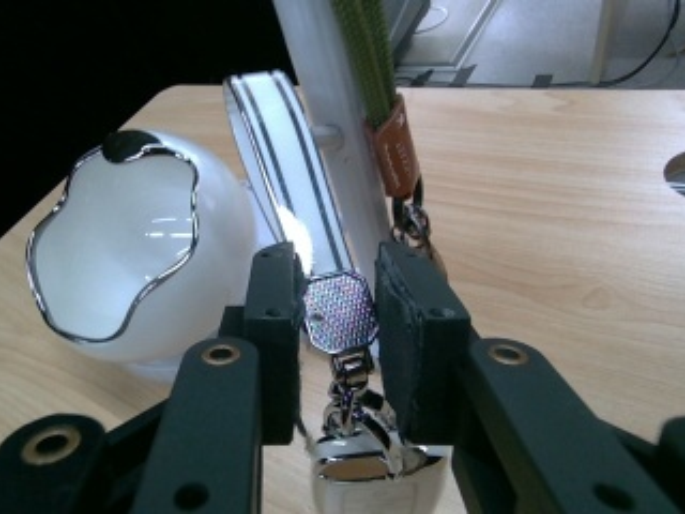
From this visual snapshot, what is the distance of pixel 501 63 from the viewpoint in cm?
153.8

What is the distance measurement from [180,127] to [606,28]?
1.26 m

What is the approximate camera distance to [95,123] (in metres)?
1.02

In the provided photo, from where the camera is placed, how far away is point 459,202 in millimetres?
314

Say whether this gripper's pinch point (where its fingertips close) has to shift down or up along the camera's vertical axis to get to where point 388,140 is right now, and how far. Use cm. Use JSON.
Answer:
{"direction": "up", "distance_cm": 4.8}

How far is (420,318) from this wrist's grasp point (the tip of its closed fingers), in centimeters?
3.7

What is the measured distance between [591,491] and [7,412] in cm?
35.2

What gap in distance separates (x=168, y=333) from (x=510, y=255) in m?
0.19

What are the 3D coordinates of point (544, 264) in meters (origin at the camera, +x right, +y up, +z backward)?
(0.111, -0.004, -0.268)

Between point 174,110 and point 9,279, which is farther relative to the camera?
point 174,110

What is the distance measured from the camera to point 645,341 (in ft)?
0.75

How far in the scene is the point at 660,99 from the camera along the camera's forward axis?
33.1 centimetres

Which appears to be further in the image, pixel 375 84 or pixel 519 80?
pixel 519 80

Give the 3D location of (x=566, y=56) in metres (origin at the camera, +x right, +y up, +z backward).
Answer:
(0.672, 0.607, -1.474)

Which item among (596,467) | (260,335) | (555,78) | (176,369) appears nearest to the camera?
(596,467)

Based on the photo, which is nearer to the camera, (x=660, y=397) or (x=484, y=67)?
(x=660, y=397)

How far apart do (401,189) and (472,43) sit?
169.2 centimetres

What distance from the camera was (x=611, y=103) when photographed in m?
0.34

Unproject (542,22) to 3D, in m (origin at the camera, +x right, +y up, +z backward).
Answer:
(0.668, 0.791, -1.631)

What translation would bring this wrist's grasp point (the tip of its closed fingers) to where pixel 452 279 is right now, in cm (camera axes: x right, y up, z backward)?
(6.4, -0.4, -16.2)

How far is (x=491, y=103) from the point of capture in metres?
0.37

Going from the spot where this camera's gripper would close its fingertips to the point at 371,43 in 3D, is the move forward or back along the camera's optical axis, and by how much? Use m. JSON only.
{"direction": "forward", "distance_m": 0.025}

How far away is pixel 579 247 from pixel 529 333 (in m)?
0.06

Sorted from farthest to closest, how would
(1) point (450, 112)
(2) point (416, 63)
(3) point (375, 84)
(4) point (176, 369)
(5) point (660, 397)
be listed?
1. (2) point (416, 63)
2. (1) point (450, 112)
3. (4) point (176, 369)
4. (5) point (660, 397)
5. (3) point (375, 84)

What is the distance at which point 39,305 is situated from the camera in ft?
0.79

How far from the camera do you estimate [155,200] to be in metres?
0.28

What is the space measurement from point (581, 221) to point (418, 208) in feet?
0.45
